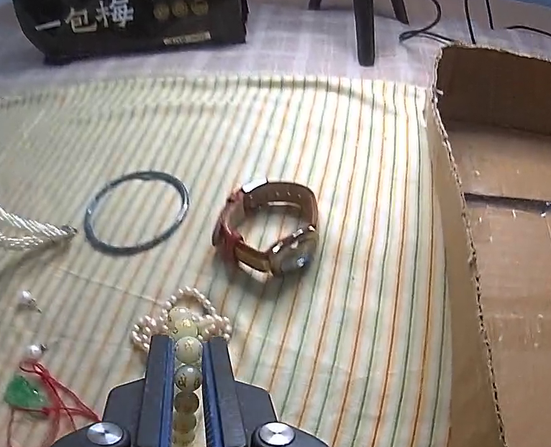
[request] Where along the depth axis is point (x=388, y=217), counting from the camera? Measure in inches.
[reply] 11 in
[request] Has point (x=224, y=154) got more than 6 in of space between it and the camera?
[reply] yes
[request] Any idea how far point (x=3, y=57) is from point (x=224, y=154)? Measure in inches.
[reply] 15 in
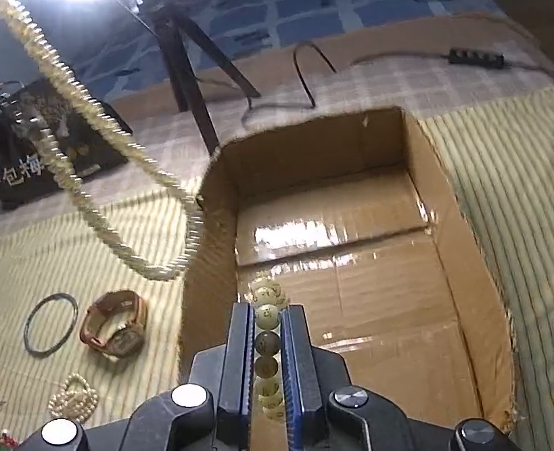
[request] Where along the depth axis is point (x=151, y=136), counting from the camera? Measure in inches.
[reply] 21 in
[request] Has point (x=312, y=324) got more than 30 in of space between it and the camera?
[reply] no
[request] Any idea how far point (x=500, y=235) is from point (x=312, y=324)? Measure in inches.
[reply] 6 in
